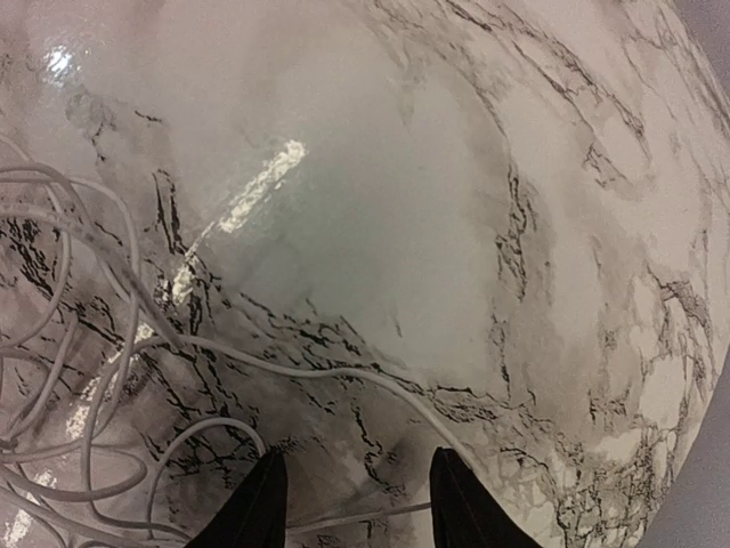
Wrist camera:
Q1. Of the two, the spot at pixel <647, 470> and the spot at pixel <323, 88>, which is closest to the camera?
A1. the spot at pixel <323, 88>

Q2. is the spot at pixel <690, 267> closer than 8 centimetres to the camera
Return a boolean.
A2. false

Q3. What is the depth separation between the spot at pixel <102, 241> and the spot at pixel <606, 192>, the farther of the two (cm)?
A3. roughly 5 centimetres

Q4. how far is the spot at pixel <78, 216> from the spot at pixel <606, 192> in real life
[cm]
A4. roughly 18 centimetres

